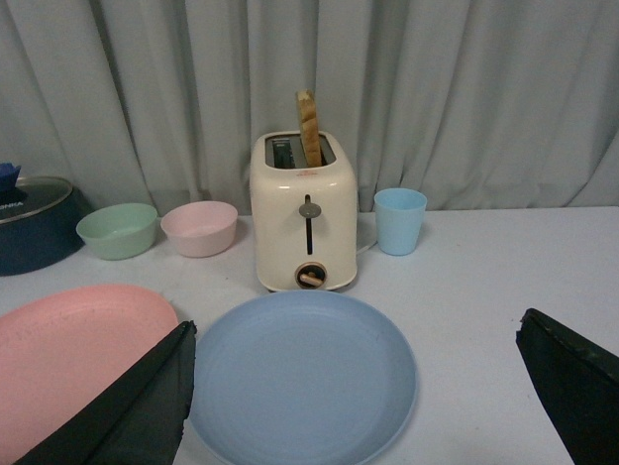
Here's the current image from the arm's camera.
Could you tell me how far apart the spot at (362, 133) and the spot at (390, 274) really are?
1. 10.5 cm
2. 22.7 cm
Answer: 2
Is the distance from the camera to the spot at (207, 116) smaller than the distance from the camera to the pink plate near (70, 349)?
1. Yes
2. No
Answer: 2
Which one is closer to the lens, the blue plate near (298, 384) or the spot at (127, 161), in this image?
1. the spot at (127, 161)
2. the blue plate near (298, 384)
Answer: 2
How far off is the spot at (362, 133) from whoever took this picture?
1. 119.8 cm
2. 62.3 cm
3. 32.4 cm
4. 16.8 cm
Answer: 2
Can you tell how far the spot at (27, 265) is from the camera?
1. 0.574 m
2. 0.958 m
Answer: 1
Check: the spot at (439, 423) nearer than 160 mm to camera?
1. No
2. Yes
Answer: 1
